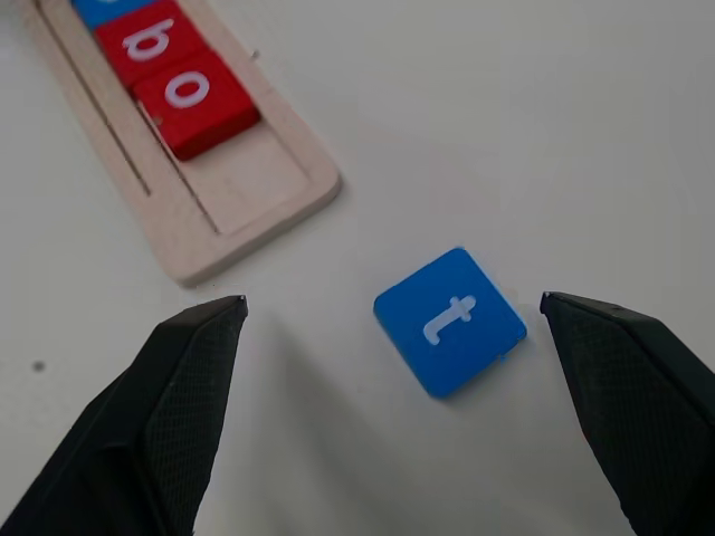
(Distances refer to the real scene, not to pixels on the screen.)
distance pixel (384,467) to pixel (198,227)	94 mm.
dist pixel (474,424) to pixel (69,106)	178 mm.
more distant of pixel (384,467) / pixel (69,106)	Pixel (69,106).
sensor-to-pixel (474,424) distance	121 mm.
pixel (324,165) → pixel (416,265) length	48 mm.
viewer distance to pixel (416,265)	141 mm.
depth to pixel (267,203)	150 mm.
